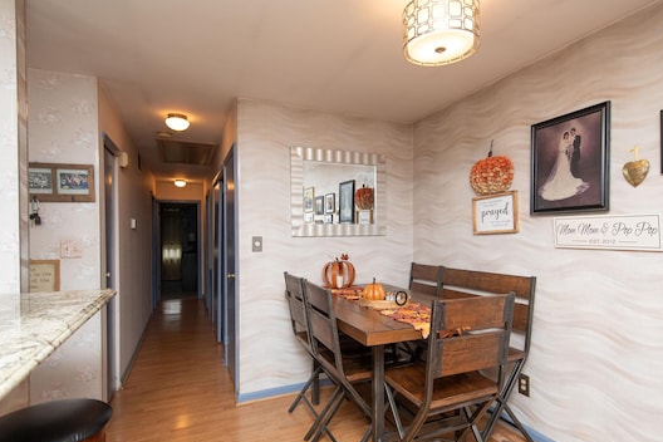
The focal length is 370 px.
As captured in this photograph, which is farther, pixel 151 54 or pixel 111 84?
pixel 111 84

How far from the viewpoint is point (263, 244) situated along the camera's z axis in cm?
289

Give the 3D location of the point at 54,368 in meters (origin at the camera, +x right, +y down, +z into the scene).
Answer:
(-1.73, 0.93, 2.38)

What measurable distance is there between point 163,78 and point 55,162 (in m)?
0.87

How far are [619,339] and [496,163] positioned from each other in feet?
4.04

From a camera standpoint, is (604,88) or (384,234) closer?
(604,88)

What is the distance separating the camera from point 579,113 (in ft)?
6.30

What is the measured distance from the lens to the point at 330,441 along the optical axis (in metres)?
2.18

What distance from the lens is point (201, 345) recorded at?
415cm

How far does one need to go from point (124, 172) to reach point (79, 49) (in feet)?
4.98

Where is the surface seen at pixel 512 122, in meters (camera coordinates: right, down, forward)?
(1.18, -0.64, 2.35)

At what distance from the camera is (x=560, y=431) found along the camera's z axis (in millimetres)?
1936

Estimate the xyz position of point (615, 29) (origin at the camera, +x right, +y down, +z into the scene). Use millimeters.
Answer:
(1403, -940, 1770)

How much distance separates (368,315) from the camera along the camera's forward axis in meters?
1.95

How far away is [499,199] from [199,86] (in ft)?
7.26

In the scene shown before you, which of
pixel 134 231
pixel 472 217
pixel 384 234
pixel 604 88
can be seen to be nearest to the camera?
pixel 604 88

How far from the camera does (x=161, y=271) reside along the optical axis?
7760mm

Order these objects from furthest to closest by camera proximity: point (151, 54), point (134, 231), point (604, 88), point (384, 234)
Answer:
point (134, 231)
point (384, 234)
point (151, 54)
point (604, 88)

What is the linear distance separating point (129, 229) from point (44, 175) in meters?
1.37

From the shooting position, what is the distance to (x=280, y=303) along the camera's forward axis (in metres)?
2.91

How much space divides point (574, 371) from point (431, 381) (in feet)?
3.23

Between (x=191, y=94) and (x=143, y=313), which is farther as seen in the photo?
(x=143, y=313)

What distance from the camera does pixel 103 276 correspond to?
8.61ft
